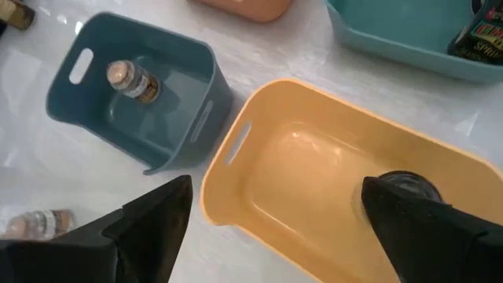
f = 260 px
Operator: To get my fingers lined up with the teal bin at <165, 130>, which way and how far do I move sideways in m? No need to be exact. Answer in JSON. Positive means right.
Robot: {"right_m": -0.13}
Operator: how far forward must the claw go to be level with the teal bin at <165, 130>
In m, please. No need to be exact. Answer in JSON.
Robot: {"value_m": 0.23}
